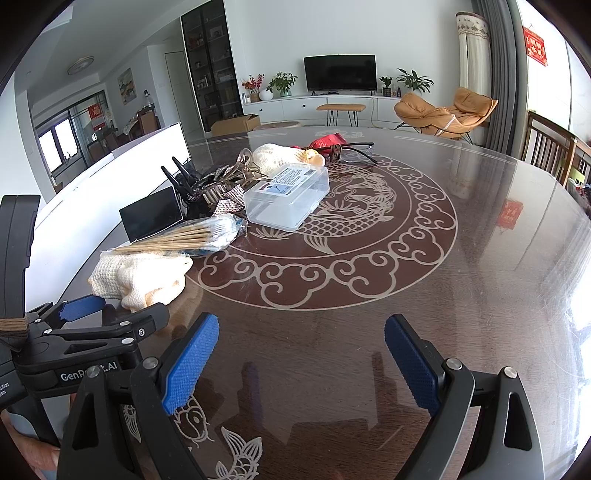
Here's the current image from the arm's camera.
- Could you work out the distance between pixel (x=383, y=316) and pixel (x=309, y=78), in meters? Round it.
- 3.12 meters.
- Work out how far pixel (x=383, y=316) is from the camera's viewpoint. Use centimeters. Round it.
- 14 centimeters.
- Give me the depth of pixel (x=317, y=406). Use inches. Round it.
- 4 inches.
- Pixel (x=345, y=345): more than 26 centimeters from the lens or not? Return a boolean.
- False
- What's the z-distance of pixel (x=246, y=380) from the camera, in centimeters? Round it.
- 12 centimeters.
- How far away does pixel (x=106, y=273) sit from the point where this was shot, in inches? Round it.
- 6 inches.
